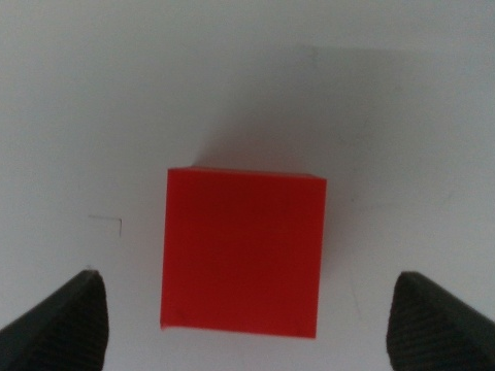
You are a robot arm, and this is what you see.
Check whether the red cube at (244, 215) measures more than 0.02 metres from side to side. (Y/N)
Y
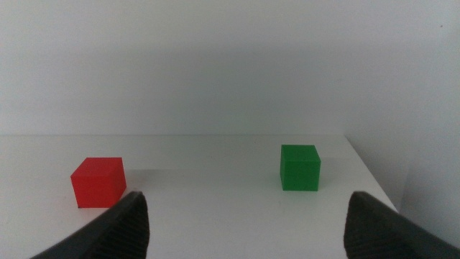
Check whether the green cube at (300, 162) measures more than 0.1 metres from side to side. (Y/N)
N
